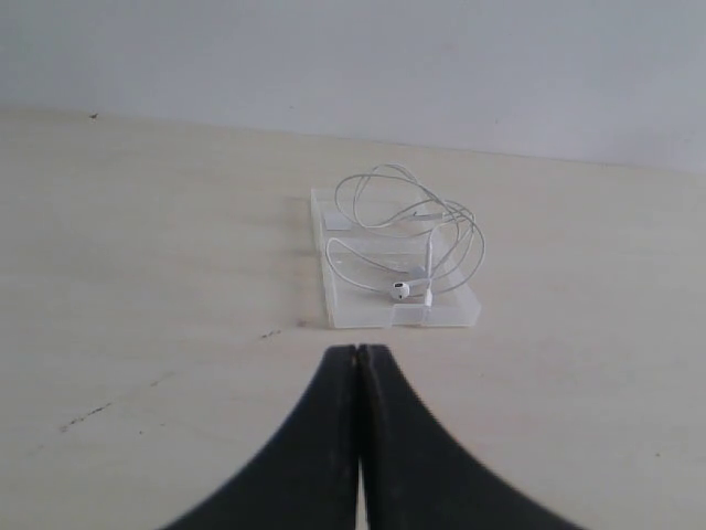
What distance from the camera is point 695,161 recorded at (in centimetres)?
70.9

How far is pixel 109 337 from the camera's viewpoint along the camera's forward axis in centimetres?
36.5

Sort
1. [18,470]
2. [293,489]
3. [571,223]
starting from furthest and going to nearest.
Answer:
[571,223] → [18,470] → [293,489]

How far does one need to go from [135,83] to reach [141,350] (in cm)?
39.1

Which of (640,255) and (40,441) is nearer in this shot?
(40,441)

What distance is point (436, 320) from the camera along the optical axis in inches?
16.23

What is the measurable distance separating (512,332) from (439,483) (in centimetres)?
36.5

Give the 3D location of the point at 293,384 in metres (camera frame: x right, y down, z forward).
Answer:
(-0.036, 0.092, 0.348)

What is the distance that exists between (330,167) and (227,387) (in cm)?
32.8

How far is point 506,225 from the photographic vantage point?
546mm

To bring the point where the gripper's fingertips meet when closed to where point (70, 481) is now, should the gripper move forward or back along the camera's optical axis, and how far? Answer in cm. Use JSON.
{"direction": "forward", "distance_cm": 16.0}

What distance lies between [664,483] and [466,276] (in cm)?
20.1

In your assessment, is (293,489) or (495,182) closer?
(293,489)

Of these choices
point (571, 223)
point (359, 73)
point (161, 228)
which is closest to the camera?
point (161, 228)

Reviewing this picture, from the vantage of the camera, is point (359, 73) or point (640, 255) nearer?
point (640, 255)

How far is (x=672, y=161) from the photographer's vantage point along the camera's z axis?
0.709m

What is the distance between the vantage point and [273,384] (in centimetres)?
34.6

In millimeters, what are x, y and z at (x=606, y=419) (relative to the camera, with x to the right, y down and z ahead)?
(164, 115, 352)

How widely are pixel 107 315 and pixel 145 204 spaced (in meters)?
0.152

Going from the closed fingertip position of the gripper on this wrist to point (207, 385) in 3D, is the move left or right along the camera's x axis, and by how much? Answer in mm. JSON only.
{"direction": "left", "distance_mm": 91}

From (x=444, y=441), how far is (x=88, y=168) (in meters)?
0.553

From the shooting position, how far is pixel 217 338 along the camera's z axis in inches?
14.74

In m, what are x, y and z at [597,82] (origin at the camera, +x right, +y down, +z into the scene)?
(0.289, -0.185, 0.642)

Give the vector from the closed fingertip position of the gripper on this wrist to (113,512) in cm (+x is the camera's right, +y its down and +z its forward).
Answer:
(-11.8, 10.2, 15.0)

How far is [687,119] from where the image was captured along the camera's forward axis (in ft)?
2.207

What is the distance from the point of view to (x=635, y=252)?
1.737ft

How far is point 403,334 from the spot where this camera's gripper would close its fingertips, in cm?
28.4
